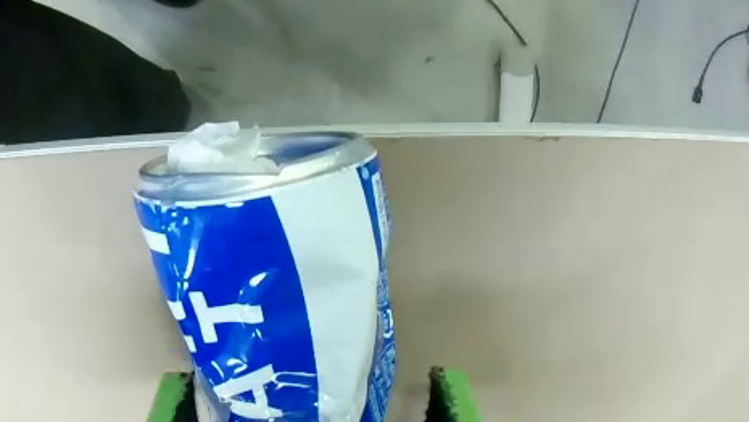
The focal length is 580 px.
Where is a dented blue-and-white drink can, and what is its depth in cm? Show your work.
Pixel: (274, 366)
Edges: (190, 358), (396, 348)
Size in the image = √((396 - 190)² + (358 - 348)²) = 206 px
Physical size ≈ 4.4 cm
Depth = focal length · physical size / size in the image = 580 · 4.4 / 206 = 12.4 cm
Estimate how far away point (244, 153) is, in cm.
11.5
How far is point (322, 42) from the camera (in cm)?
91.0
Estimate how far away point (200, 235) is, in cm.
10.6
